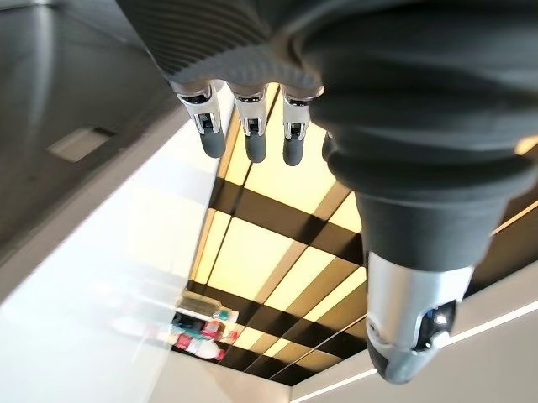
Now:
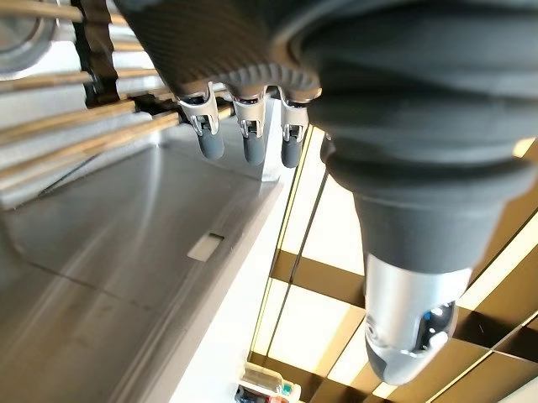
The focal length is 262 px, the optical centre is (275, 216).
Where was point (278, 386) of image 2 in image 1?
[216, 312]
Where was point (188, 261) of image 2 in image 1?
[46, 158]
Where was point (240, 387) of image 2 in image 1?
[178, 314]
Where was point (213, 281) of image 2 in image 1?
[80, 187]
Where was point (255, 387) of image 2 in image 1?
[193, 313]
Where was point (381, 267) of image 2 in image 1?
on the gripper
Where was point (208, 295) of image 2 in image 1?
[68, 204]
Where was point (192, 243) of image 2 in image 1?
[61, 136]
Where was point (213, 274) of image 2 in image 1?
[83, 179]
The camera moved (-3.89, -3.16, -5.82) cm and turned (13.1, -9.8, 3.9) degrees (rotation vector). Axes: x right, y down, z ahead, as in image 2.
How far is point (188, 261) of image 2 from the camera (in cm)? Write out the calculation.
Same point in image 1: (46, 158)
Lens distortion: small
Without the rotation = (46, 158) rotated by (-13.1, 9.8, -3.9) degrees = (117, 234)
Disparity in x = 117 - 188 = -71 px
Pixels from centre = 117 - 275 = -158 px
Depth = (focal length · move right - pixels from centre · move ahead) / disparity = (262 · (-3.89) - (-158) · (-5.82)) / (-71) = (-1019.18 - 919.56) / (-71) = -1938.74 / (-71) = 27.3 cm
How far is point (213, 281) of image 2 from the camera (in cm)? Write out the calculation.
Same point in image 1: (80, 187)
Lens distortion: small
Without the rotation = (80, 187) rotated by (-13.1, 9.8, -3.9) degrees = (142, 258)
Disparity in x = 142 - 213 = -71 px
Pixels from centre = 142 - 275 = -133 px
Depth = (focal length · move right - pixels from centre · move ahead) / disparity = (262 · (-3.89) - (-133) · (-5.82)) / (-71) = (-1019.18 - 774.06) / (-71) = -1793.24 / (-71) = 25.3 cm
